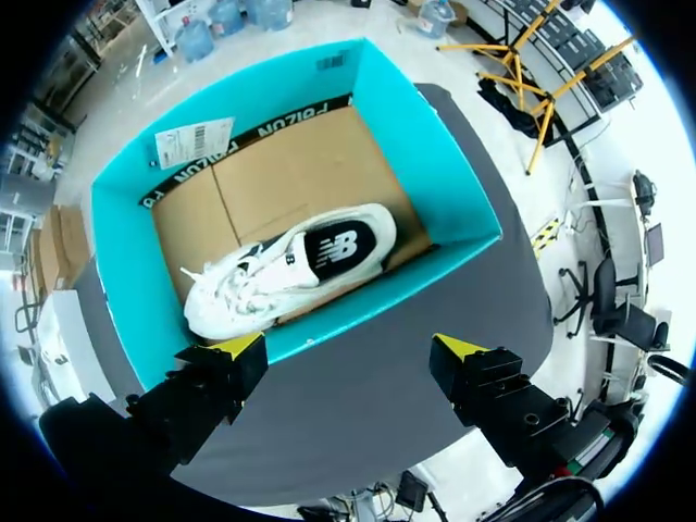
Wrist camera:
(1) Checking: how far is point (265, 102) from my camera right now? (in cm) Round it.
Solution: Somewhere near 24 centimeters.
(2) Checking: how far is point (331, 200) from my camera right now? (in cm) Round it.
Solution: Somewhere near 32 centimeters.
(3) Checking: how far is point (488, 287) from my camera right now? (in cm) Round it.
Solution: Somewhere near 35 centimeters.
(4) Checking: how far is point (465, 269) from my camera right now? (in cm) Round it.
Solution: Somewhere near 34 centimeters.
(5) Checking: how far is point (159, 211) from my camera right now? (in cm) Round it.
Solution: Somewhere near 29 centimeters.
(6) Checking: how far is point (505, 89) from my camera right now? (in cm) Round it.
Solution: Somewhere near 132 centimeters.
